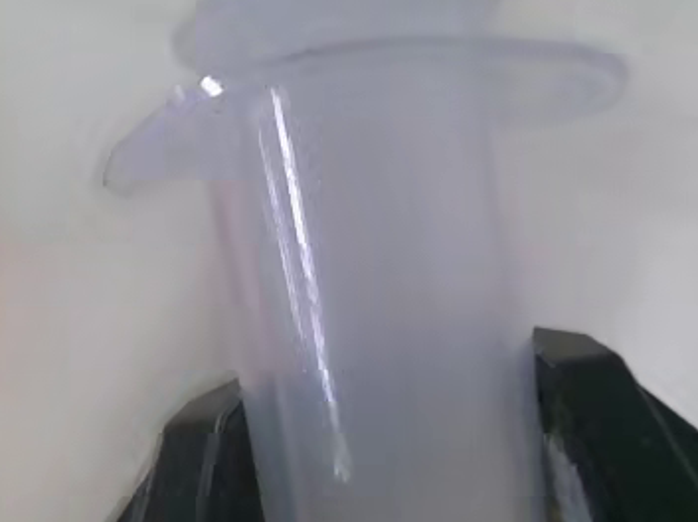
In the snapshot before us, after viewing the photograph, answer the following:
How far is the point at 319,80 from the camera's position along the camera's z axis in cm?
7.6

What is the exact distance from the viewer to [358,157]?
0.249 ft

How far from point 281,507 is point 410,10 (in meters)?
0.050

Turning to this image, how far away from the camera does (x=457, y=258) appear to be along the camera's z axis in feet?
0.255

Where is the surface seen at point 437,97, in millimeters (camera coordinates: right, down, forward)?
(9, -16, 78)

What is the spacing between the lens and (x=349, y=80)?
0.076 meters

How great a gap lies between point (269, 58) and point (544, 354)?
0.040 m

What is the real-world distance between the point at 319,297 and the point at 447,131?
0.021 m

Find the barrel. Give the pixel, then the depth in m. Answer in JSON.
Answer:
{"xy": [382, 400], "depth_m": 0.075}

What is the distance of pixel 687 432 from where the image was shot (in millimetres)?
68

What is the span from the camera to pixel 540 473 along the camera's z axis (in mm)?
81

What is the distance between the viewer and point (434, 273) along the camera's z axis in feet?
0.251

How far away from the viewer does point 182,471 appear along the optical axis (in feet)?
0.234

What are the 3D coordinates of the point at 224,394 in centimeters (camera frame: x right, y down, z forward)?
(-1.4, 1.5, 8.4)
